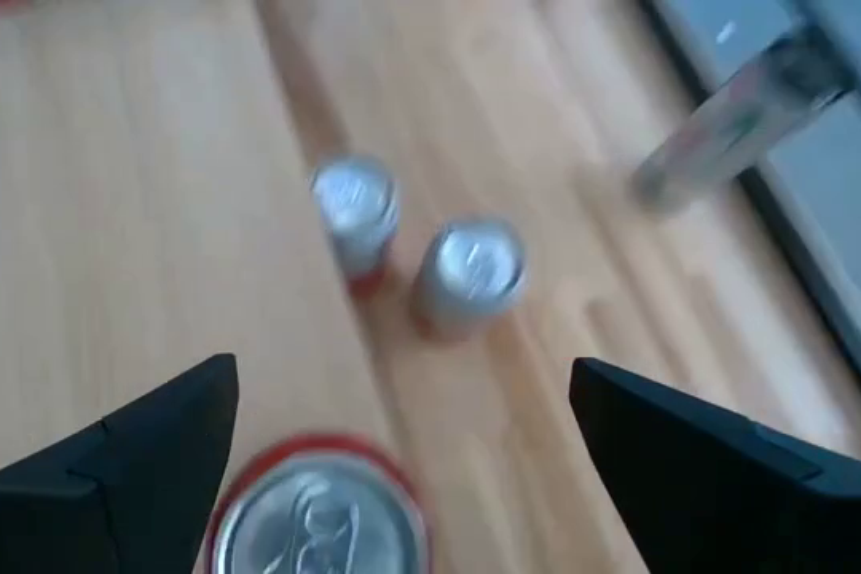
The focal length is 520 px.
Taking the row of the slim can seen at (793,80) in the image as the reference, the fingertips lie below it.
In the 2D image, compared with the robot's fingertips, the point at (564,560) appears lower.
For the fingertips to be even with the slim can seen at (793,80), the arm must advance 25 cm.
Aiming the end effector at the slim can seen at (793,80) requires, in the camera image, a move up.
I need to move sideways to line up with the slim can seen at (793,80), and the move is 25 cm right.
